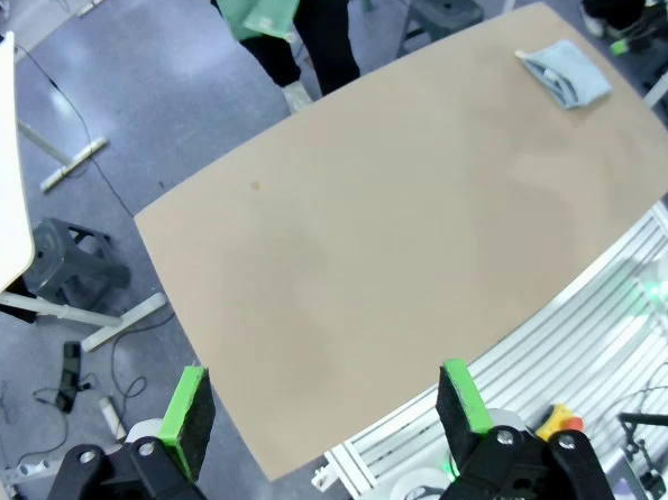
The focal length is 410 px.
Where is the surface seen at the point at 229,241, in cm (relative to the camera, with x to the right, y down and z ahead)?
(-19.9, -1.7, 76.1)

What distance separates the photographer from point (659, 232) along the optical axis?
32.26 inches

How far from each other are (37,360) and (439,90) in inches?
83.66

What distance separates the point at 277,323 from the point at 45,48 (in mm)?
3092

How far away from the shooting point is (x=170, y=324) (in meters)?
1.653

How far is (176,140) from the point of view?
188.9cm

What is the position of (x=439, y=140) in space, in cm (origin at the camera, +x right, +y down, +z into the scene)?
(21.2, -22.1, 78.3)

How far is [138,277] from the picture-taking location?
1723mm

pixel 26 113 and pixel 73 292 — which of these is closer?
pixel 73 292

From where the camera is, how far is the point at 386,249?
0.731 meters

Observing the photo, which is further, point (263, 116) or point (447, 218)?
point (263, 116)

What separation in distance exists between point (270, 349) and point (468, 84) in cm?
68.9

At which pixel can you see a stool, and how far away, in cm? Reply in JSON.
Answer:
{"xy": [65, 259], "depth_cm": 133.2}

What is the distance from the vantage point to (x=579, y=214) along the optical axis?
716 mm

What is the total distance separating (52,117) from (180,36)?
3.147ft

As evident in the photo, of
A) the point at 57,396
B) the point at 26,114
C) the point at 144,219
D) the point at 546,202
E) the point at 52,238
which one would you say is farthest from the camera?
the point at 26,114

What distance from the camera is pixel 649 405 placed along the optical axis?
28.02 inches

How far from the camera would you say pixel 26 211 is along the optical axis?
85.3cm
